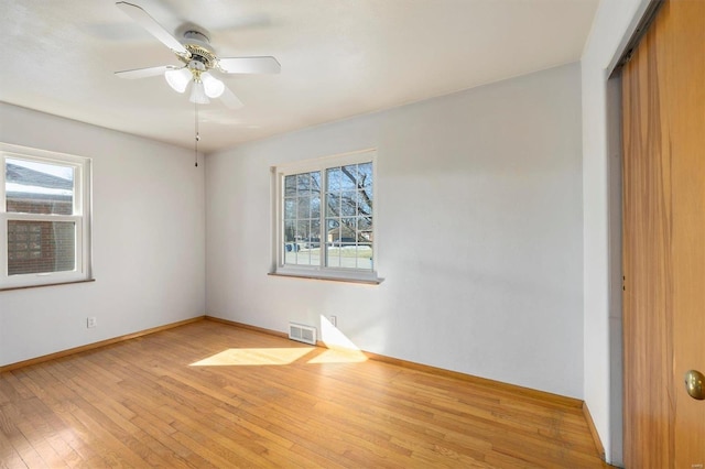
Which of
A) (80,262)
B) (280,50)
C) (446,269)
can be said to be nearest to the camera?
(280,50)

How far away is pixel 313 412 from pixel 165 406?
1120mm

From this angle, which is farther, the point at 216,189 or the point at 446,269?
the point at 216,189

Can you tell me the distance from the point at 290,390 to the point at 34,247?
10.0 feet

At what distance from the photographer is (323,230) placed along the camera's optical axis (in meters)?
3.59

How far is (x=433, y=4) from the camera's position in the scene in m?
1.64

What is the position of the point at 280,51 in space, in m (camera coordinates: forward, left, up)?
(2.05, 0.50, 1.27)

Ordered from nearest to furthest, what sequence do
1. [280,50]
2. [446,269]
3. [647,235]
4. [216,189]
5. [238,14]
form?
[647,235] → [238,14] → [280,50] → [446,269] → [216,189]

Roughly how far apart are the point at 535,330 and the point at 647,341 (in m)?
1.10

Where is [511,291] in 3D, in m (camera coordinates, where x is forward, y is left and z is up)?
(2.41, -1.29, -0.46)

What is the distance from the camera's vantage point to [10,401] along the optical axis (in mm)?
2285

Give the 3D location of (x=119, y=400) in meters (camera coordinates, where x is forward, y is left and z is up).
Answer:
(2.31, 1.82, -1.29)

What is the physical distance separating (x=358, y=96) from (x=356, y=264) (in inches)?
68.3

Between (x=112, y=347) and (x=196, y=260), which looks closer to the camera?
(x=112, y=347)

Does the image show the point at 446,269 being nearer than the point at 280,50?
No

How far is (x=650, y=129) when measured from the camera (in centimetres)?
122

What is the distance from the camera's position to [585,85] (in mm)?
2055

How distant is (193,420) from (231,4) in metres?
2.62

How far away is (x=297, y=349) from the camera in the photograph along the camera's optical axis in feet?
11.0

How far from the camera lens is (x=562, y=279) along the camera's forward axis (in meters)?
2.23

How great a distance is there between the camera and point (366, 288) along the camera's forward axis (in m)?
3.14

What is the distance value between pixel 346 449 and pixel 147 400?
1655 mm

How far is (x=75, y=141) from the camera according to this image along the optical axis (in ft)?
10.6
